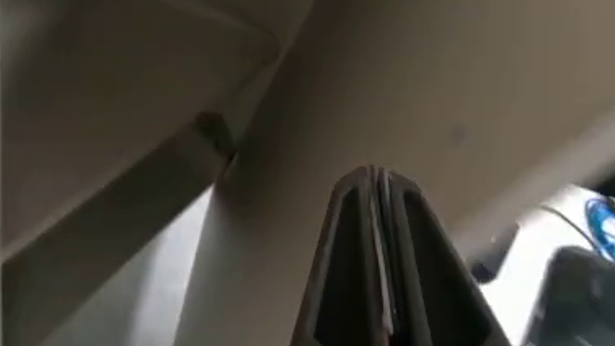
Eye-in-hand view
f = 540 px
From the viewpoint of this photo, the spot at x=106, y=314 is 0.687 meters away.
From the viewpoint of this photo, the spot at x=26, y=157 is 0.400 meters away.
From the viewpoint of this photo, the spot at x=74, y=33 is 0.479 meters away.
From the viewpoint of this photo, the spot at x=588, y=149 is 0.159 meters away.
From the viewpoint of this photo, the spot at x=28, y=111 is 0.419 meters away.
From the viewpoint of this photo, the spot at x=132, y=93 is 0.476 meters away.
